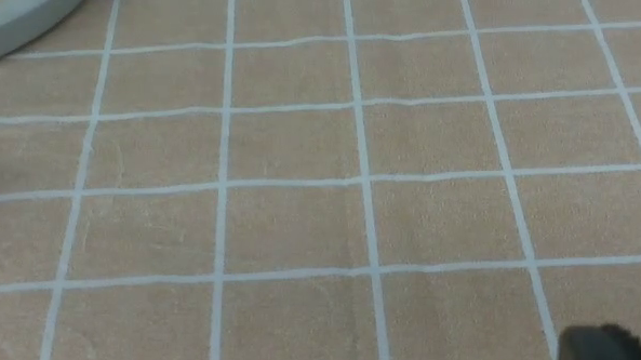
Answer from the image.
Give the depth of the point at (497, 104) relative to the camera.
35.4 centimeters
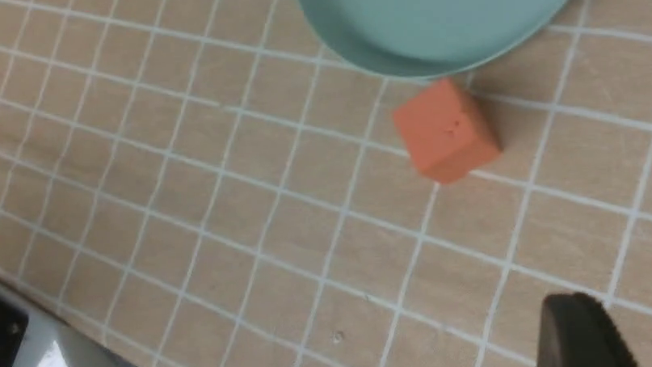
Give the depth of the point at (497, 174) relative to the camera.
35.9 centimeters
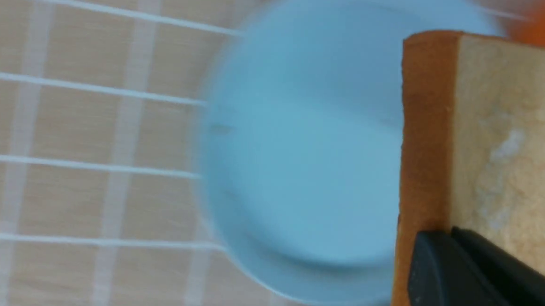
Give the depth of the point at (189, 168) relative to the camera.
22.8 centimeters
